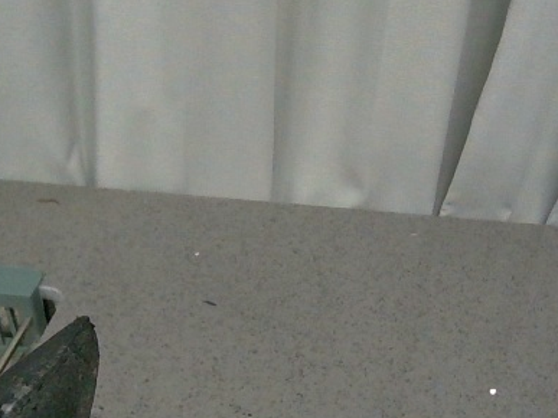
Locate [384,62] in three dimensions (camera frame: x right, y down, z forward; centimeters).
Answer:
(10.1, -14.0, 55.9)

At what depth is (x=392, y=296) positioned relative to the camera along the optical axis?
1.745 ft

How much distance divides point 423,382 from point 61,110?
1.521ft

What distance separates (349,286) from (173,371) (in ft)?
0.616

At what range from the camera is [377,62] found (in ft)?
1.864

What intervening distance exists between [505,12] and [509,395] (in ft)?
1.138

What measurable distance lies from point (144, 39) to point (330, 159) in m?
0.226

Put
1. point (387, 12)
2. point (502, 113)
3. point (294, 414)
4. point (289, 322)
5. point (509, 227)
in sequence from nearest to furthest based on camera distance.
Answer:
point (294, 414) → point (289, 322) → point (387, 12) → point (502, 113) → point (509, 227)

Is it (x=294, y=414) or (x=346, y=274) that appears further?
(x=346, y=274)

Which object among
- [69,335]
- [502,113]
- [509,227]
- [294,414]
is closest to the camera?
[69,335]

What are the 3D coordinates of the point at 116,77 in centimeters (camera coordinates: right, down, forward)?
(-16.6, -13.4, 59.4)

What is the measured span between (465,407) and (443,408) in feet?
0.055

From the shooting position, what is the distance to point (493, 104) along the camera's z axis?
571mm

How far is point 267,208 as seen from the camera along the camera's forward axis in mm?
652

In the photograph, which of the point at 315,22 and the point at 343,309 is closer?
the point at 343,309

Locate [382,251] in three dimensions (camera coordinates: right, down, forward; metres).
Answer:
(0.107, 0.044, 0.592)

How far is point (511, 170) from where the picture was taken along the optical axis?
623 mm

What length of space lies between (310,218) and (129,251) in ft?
0.652

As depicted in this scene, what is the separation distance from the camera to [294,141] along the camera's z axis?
62.0 cm

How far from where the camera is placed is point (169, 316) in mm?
493

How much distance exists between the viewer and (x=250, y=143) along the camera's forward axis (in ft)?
2.025

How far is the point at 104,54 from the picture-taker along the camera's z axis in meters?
0.582

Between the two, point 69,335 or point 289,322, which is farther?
point 289,322
